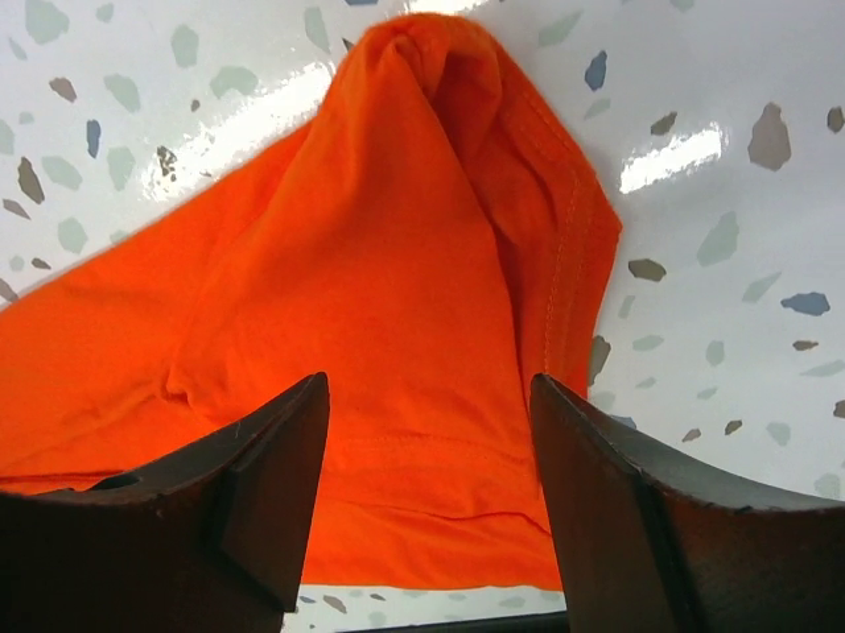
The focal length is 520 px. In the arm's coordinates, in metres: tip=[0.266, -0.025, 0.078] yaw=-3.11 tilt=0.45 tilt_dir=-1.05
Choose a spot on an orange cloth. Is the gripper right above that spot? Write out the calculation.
Orange cloth: pixel (415, 249)
Where the gripper would land: (464, 299)
Error right in the image ≈ -0.018 m
Error up in the image ≈ 0.020 m
Image right, in the arm's axes = (cos(yaw), sin(yaw)) = (cos(-3.11), sin(-3.11)) = (-1.000, -0.032)
Image up, in the arm's axes = (-sin(yaw), cos(yaw)) = (0.032, -1.000)
Move = error right × image right + error up × image up = -0.018 × (-1.000, -0.032) + 0.020 × (0.032, -1.000) = (0.019, -0.019) m
Target = tip + move = (0.266, -0.025) + (0.019, -0.019) = (0.285, -0.044) m
Length of the move = √(0.019² + (-0.019)²) = 0.027 m
Lined up (within 0.02 m)? 0.027 ≥ 0.02, so no
